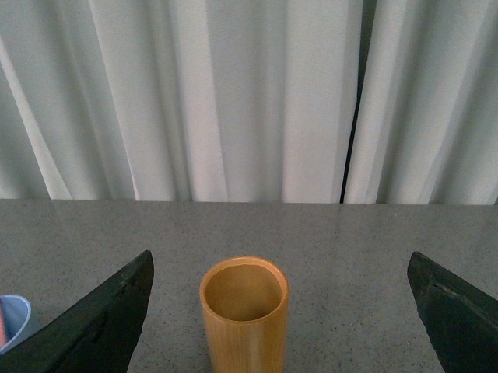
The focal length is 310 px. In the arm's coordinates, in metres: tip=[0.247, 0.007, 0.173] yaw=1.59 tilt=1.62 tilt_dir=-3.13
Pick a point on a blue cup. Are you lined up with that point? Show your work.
Blue cup: pixel (18, 318)
Where the gripper would land if it went straight down: below the image
Offset right in the image ≈ -0.259 m
Offset up in the image ≈ 0.148 m
Image right, in the arm's axes = (cos(yaw), sin(yaw)) = (cos(1.59), sin(1.59)) = (-0.019, 1.000)
Image up, in the arm's axes = (-sin(yaw), cos(yaw)) = (-1.000, -0.019)
Move = offset right * image right + offset up * image up = -0.259 * (-0.019, 1.000) + 0.148 * (-1.000, -0.019) = (-0.143, -0.262) m
Goal = tip + move = (0.247, 0.007) + (-0.143, -0.262) = (0.104, -0.255) m
Length of the move = sqrt((-0.143)^2 + (-0.262)^2) = 0.298 m
Lined up (within 0.02 m)? 0.298 >= 0.02, so no
